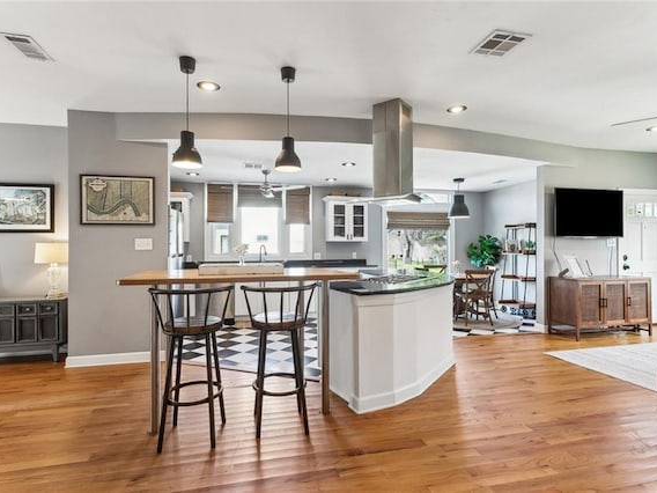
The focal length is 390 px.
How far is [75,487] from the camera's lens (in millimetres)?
2012

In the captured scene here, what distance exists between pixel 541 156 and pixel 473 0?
3.66m

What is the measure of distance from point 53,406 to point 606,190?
6984mm

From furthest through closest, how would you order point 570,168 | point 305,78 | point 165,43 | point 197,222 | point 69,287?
point 197,222 > point 570,168 > point 69,287 > point 305,78 > point 165,43

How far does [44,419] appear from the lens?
2.79 metres

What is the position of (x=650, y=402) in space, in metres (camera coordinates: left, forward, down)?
(-2.53, 3.09, 1.22)

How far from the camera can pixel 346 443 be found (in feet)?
7.99

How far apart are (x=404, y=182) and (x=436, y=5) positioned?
1.72m

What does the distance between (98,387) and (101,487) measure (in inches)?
64.4

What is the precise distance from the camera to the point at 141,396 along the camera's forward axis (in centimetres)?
321

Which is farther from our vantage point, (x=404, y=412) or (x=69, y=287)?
(x=69, y=287)

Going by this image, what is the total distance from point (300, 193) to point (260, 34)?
4.61 meters

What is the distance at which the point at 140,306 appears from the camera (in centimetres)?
418

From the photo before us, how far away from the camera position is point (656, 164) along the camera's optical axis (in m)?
6.00

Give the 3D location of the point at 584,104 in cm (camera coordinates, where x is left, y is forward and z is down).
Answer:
(-256, 393, -142)

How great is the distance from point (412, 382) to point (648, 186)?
17.7ft

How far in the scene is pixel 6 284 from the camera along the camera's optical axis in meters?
4.49

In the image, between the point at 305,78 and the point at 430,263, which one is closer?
the point at 305,78

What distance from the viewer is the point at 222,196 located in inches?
271

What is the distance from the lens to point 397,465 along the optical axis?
220 cm

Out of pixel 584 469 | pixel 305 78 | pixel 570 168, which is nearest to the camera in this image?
pixel 584 469

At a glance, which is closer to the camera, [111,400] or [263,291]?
[263,291]

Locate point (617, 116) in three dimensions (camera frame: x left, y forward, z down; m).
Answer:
(-3.14, 4.28, -1.42)
